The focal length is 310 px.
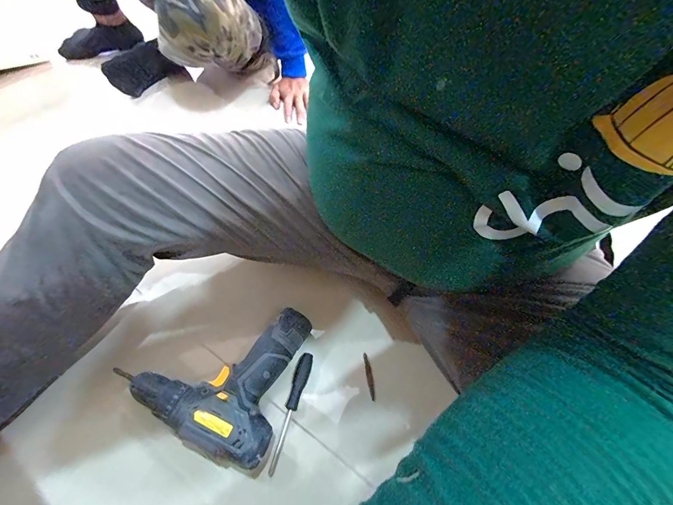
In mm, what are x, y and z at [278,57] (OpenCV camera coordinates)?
(-149, -497, 802)

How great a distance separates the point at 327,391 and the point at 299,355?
0.210ft

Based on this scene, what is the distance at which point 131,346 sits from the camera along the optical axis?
458 millimetres

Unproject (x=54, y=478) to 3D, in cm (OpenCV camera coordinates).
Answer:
(-32.0, 25.7, 35.8)

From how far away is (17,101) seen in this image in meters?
0.788

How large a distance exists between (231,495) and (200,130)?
80.5 centimetres

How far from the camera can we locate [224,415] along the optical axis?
1.203 ft

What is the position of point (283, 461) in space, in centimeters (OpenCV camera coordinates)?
(-6.4, 25.3, 38.2)

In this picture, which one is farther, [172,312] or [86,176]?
[172,312]

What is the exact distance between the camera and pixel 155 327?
1.566 ft

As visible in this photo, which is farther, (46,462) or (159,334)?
(159,334)

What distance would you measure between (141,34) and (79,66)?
22.2cm

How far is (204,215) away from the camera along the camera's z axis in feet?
1.232

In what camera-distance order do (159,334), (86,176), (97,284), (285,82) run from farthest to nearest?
(285,82)
(159,334)
(97,284)
(86,176)

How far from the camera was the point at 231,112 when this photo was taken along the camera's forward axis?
0.842m

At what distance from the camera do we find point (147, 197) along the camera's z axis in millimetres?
356

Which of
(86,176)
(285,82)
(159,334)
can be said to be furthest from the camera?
(285,82)

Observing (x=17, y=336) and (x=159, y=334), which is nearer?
(x=17, y=336)

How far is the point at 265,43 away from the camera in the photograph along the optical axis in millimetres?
774

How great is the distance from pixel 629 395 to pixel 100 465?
1.686 feet

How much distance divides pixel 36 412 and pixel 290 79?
821 mm

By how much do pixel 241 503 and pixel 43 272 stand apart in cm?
34.1

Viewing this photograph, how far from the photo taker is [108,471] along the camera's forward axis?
37.4 cm
